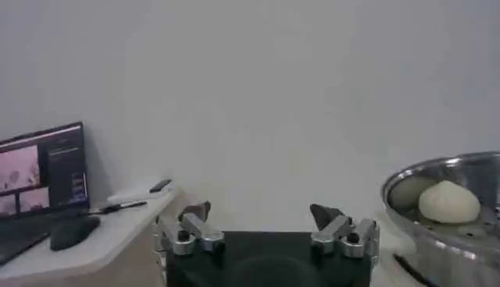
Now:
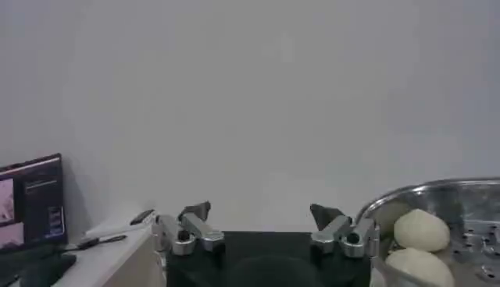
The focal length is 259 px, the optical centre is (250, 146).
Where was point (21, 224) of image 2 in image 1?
[46, 188]
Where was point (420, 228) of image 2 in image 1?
[449, 199]
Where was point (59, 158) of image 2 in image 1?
[81, 127]
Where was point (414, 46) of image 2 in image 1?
[451, 12]
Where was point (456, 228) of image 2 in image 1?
[488, 201]
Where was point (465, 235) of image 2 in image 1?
[496, 208]
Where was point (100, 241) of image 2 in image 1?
[121, 206]
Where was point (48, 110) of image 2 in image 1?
[68, 78]
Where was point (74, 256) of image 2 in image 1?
[98, 219]
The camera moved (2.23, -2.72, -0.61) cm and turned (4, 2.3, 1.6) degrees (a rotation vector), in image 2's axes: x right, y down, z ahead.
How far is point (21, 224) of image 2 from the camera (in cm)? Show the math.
In image 1: (46, 188)
Lens distortion: small
Without the rotation = (46, 188) rotated by (-4, -2.3, -1.6) degrees = (27, 215)
Parallax in y = 215 − 224 = -9 px, too small to triangulate
Depth ≈ 72.5 cm
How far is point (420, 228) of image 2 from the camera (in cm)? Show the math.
In image 1: (449, 199)
Lens distortion: small
Without the rotation = (449, 199) rotated by (-4, -2.3, -1.6) degrees = (438, 211)
Parallax in x = 438 − 420 = 18 px
Pixels from centre = 438 − 250 = 188 px
Depth = (focal length × move right − pixels from centre × move ahead) / parallax = (259 × 2.23 − 188 × (-0.61)) / 18 = (577.57 − (-114.68)) / 18 = 692.25 / 18 = 38.5 cm
